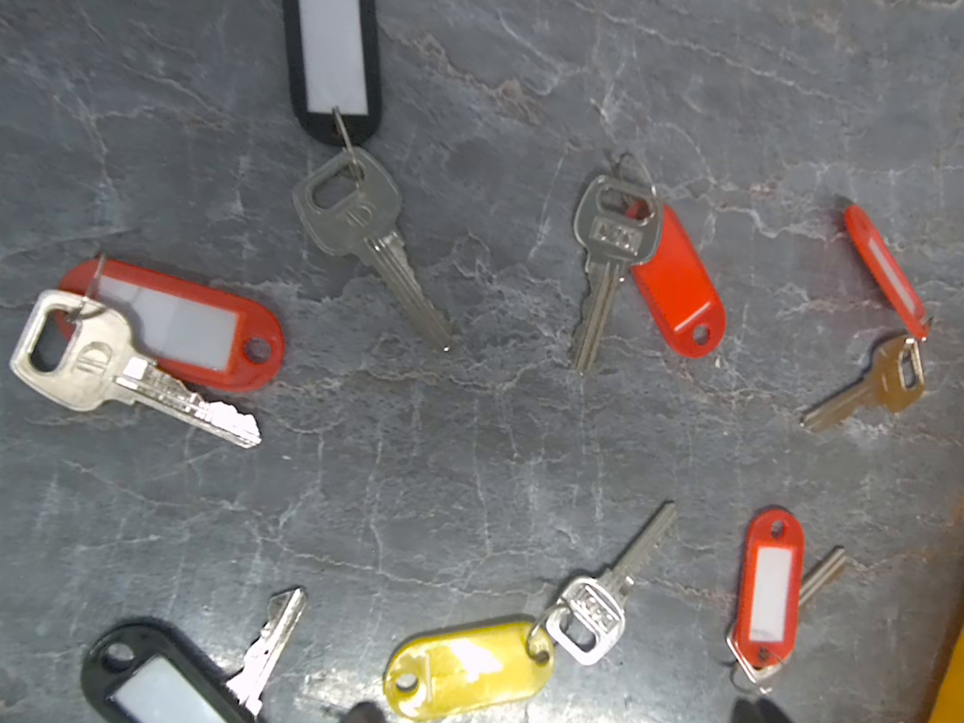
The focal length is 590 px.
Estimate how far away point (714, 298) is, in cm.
18.4
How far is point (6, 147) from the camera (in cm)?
13.2
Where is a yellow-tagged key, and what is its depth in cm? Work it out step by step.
Location: (463, 670)
Edges: (384, 689), (553, 648)
Span in pixels = √((553 - 384)² + (689 - 648)²) = 174 px
Physical span ≈ 4.9 cm
Distance = focal length × physical span / span in pixels = 590 × 4.9 / 174 = 16.6 cm
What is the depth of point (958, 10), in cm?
20.7
